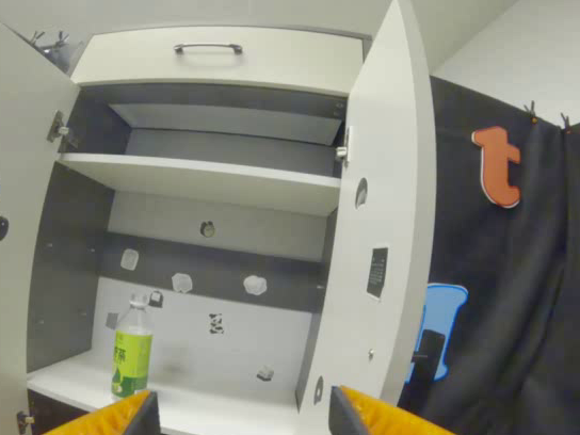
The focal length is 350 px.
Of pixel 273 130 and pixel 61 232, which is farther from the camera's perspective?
pixel 273 130

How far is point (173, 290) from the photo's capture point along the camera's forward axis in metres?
0.73

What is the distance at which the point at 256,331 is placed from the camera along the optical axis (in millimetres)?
734

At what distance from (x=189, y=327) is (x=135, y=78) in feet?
2.01

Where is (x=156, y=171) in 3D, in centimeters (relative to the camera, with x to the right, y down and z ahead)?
(-22.7, -9.5, 55.1)

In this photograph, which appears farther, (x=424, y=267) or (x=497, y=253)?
(x=497, y=253)

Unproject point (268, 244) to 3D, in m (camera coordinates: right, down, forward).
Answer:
(-0.049, 0.070, 0.774)

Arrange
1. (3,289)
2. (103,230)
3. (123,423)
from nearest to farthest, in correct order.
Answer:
(123,423)
(3,289)
(103,230)

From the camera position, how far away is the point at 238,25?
1.818 feet

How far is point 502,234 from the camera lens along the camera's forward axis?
2.825 feet

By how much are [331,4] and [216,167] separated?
112.8 cm

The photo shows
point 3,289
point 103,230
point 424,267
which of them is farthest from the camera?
point 103,230

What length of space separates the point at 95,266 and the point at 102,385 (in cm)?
32.3

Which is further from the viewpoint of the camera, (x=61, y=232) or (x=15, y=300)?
(x=61, y=232)

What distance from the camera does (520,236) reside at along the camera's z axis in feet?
2.83

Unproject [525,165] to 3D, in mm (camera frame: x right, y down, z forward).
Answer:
(761, -209, 904)

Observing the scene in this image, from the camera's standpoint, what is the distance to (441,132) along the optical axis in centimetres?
89.5

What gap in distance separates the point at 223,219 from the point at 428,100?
609mm

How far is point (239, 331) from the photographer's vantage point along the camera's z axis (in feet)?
2.40

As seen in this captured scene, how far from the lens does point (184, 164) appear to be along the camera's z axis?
52.2cm

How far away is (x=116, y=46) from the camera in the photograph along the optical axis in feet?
1.72

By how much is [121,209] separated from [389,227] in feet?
2.27

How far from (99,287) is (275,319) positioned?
0.44 meters
